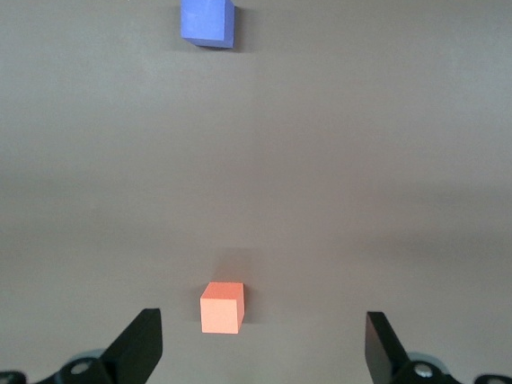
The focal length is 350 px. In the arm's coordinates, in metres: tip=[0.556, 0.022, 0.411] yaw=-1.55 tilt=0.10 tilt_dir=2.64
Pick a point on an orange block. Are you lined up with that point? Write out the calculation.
Orange block: pixel (222, 298)
Going straight down, the gripper lands at: (293, 176)
Gap right in the picture ≈ -0.118 m
Gap up in the picture ≈ -0.194 m
Picture right, in the arm's axes = (cos(yaw), sin(yaw)) = (cos(-1.55), sin(-1.55)) = (0.021, -1.000)
Picture up, in the arm's axes = (-sin(yaw), cos(yaw)) = (1.000, 0.021)
Move = gap right × picture right + gap up × picture up = -0.118 × (0.021, -1.000) + (-0.194) × (1.000, 0.021) = (-0.196, 0.114) m
Target = tip + move = (0.556, 0.022) + (-0.196, 0.114) = (0.360, 0.136) m
Distance to move = √((-0.196)² + 0.114²) = 0.227 m
Lined up (within 0.02 m)? 0.227 ≥ 0.02, so no
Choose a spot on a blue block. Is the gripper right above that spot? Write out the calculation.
Blue block: pixel (208, 10)
Going straight down, the gripper lands at: (293, 176)
Gap right in the picture ≈ -0.107 m
Gap up in the picture ≈ 0.234 m
Picture right, in the arm's axes = (cos(yaw), sin(yaw)) = (cos(-1.55), sin(-1.55)) = (0.021, -1.000)
Picture up, in the arm's axes = (-sin(yaw), cos(yaw)) = (1.000, 0.021)
Move = gap right × picture right + gap up × picture up = -0.107 × (0.021, -1.000) + 0.234 × (1.000, 0.021) = (0.232, 0.112) m
Target = tip + move = (0.556, 0.022) + (0.232, 0.112) = (0.788, 0.134) m
Distance to move = √(0.232² + 0.112²) = 0.258 m
Lined up (within 0.02 m)? 0.258 ≥ 0.02, so no
